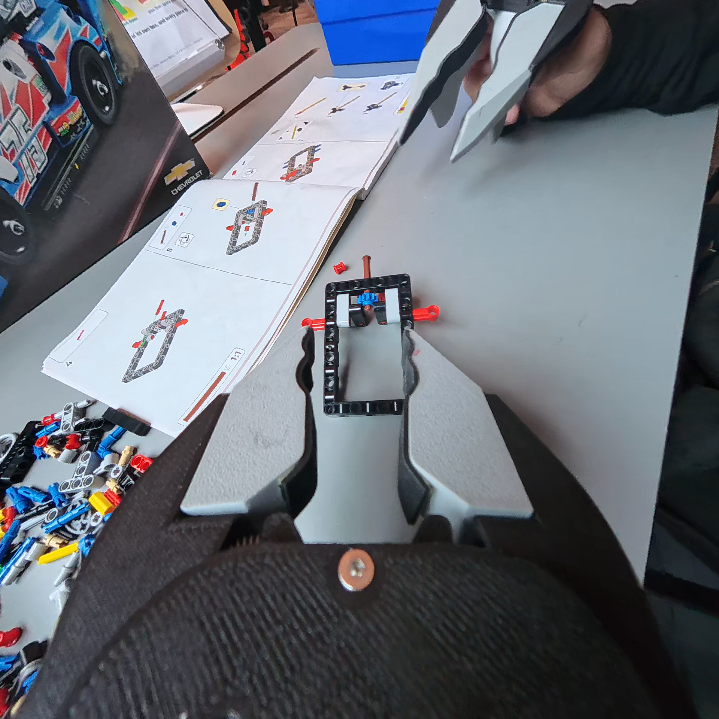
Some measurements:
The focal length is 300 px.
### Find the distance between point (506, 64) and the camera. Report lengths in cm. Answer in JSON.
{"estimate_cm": 20}

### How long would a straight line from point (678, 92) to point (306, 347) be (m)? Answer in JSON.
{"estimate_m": 0.37}

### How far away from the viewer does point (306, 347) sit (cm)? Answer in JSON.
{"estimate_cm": 12}

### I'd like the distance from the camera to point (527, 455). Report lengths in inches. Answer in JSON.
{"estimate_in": 3}

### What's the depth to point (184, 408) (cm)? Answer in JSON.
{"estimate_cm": 21}

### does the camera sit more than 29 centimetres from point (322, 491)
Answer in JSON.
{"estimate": false}

